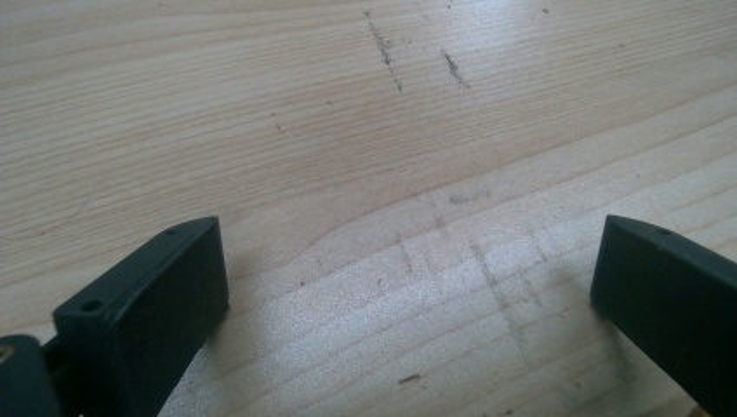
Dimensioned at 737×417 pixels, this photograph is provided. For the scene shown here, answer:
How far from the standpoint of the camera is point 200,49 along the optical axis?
137mm

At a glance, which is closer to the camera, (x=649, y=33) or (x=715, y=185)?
(x=715, y=185)

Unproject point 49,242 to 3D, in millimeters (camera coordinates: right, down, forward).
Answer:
(-89, 10, 104)

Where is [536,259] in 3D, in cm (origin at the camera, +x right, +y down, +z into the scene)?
(4.5, 1.4, 10.1)

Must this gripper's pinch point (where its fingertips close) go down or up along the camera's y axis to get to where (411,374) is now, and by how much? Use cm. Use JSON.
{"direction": "down", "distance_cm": 3.3}

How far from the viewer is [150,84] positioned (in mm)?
130

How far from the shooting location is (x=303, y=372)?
8.9 cm

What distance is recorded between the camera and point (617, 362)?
8.9 centimetres

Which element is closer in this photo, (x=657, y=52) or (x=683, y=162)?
(x=683, y=162)

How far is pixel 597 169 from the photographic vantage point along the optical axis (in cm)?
11.3

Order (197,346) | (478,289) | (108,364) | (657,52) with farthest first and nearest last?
(657,52)
(478,289)
(197,346)
(108,364)

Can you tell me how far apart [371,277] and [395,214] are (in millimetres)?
19

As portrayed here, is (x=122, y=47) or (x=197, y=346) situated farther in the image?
(x=122, y=47)

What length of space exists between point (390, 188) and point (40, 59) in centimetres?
13.6

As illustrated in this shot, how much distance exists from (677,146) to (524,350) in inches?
3.29

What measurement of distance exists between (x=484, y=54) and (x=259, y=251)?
0.336 ft

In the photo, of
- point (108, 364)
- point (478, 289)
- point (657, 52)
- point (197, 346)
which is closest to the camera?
point (108, 364)

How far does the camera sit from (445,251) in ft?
0.34

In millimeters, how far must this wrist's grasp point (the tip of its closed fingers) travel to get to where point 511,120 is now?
51

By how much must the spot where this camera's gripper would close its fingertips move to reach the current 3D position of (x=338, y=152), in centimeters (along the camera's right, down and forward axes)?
(-2.0, -2.4, 0.4)

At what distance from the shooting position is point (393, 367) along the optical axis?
89 mm

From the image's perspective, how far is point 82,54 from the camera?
13.6 cm

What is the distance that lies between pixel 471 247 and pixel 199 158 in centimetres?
8.6

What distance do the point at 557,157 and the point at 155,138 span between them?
12.6 cm

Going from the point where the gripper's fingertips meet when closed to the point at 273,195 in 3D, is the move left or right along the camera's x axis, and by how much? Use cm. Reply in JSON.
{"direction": "left", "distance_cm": 3.8}

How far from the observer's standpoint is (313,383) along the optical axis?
0.09 metres

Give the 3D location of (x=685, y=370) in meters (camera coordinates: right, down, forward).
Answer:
(0.056, 0.029, 0.065)
